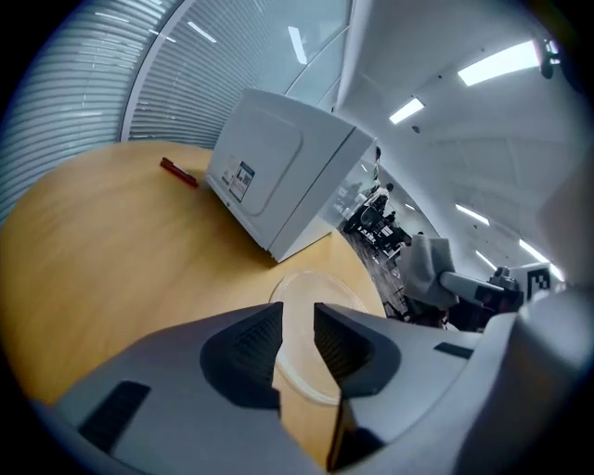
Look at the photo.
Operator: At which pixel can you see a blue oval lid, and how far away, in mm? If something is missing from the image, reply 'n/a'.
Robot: n/a
Operator: How far does the plate located at (308, 287) lie from the point of view of this shot? Roughly is fine. Use a full sentence. If something is missing from the image, reply 'n/a'.
Robot: From where the picture was taken, the plate located at (308, 287) is about 269 mm away.
